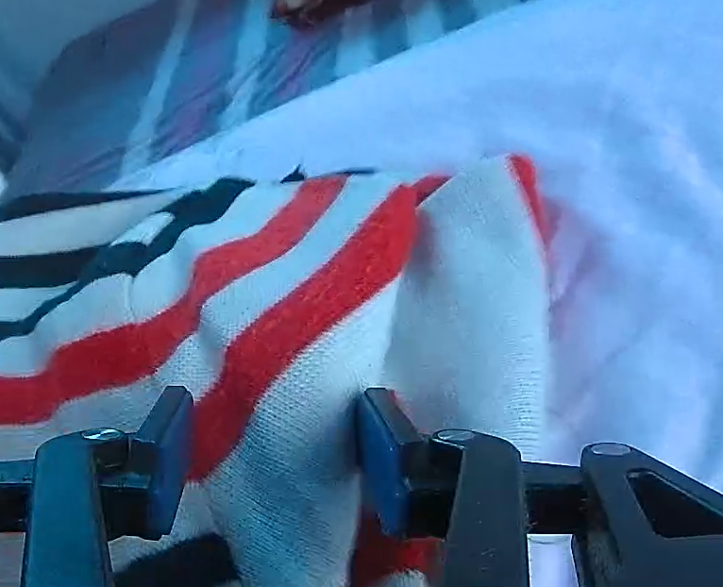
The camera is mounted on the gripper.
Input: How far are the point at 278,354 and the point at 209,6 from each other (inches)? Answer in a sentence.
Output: distance from the point at 278,354 to the point at 209,6 is roughly 54.9 inches
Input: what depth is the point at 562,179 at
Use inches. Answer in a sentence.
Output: From the lens, the point at 562,179 is about 8.7 inches away.
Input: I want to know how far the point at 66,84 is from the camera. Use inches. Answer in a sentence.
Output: The estimated depth of the point at 66,84 from the camera is 58.0 inches.
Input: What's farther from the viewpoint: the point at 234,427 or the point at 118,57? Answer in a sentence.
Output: In terms of distance to the camera, between the point at 234,427 and the point at 118,57 the larger belongs to the point at 118,57.
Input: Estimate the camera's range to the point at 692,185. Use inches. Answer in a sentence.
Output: From the lens, the point at 692,185 is about 7.7 inches away.
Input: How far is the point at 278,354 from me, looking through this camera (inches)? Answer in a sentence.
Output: The z-distance from the camera to the point at 278,354 is 5.7 inches.
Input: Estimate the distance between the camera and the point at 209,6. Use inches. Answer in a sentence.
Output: The estimated depth of the point at 209,6 from the camera is 53.6 inches.
